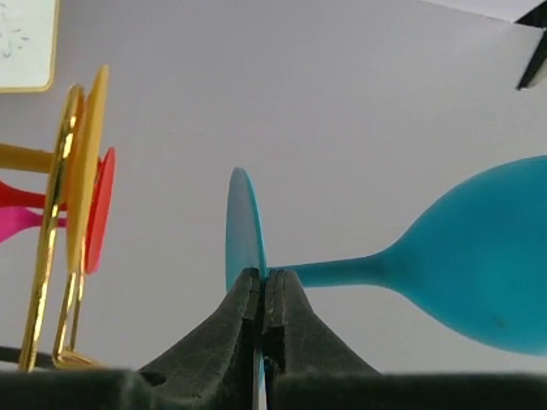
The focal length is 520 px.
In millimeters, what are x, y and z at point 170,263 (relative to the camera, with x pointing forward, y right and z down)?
(779, -155, 87)

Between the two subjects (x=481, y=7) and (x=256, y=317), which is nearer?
(x=256, y=317)

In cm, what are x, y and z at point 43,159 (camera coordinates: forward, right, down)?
(18.6, -8.2, -1.6)

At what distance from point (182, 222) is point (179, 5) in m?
0.348

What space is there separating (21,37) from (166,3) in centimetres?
23.1

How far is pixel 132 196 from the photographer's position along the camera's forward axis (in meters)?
0.777

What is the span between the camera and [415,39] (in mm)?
917

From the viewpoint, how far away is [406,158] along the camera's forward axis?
89.0 centimetres

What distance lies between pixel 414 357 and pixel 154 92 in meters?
0.594

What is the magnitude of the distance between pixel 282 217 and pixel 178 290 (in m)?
0.198

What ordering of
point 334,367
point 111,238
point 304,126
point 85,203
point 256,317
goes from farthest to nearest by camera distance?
point 304,126, point 111,238, point 85,203, point 256,317, point 334,367

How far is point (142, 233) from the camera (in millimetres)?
775

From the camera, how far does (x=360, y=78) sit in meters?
0.886

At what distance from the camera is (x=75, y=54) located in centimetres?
78.0

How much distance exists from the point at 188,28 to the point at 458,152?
20.20 inches

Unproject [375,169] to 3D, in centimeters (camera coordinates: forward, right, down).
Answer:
(87.5, 17.4, -6.1)

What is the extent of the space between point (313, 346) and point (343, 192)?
30.75 inches

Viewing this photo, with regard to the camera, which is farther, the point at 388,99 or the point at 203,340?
the point at 388,99

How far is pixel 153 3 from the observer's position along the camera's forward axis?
817 mm

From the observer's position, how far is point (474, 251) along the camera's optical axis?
0.556 feet

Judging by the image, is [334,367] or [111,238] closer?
[334,367]

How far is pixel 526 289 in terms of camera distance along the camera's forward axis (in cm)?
16.5

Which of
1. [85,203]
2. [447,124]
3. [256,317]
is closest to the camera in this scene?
[256,317]
